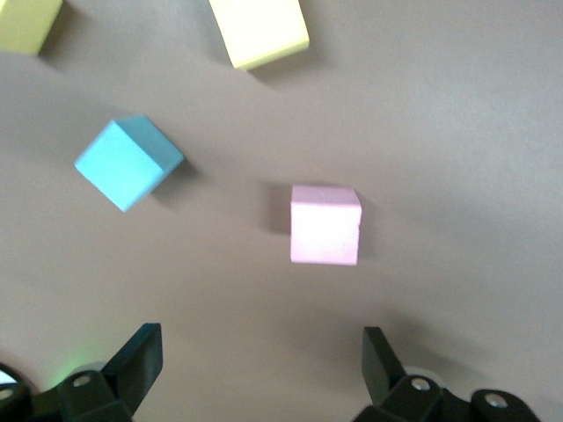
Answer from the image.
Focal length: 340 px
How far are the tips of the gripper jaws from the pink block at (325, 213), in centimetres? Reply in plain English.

Distance from the claw tips to the pink block at (325, 213) is estimated at 16.8 cm.

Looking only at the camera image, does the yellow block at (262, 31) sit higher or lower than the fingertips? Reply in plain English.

In the camera image, the yellow block at (262, 31) appears higher than the fingertips.

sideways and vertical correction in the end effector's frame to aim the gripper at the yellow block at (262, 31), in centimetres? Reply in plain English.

The in-plane displacement from the gripper axis to the yellow block at (262, 31) amounts to 0.7 cm to the left and 19.4 cm up.

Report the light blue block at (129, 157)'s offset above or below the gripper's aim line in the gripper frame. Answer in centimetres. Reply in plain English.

The up/down offset of the light blue block at (129, 157) from the tool axis, in the gripper's own frame, is 10.1 cm up.

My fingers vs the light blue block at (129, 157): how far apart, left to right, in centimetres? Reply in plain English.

The TCP must translate sideways to align with the light blue block at (129, 157), by 12.9 cm to the left.

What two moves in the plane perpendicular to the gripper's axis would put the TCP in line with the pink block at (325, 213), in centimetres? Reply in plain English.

To center the pink block at (325, 213) on the tool axis, the gripper moves 4.8 cm to the right and 5.0 cm up.

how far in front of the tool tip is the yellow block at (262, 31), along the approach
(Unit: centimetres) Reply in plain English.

The forward distance from the fingertips along the tool axis to the yellow block at (262, 31) is 11.4 cm.

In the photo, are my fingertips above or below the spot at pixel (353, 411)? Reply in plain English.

In the photo, the fingertips are above the spot at pixel (353, 411).

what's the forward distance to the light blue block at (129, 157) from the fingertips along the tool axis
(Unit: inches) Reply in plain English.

Projected onto the approach axis, the distance from the fingertips to the light blue block at (129, 157) comes to 5.9 in.

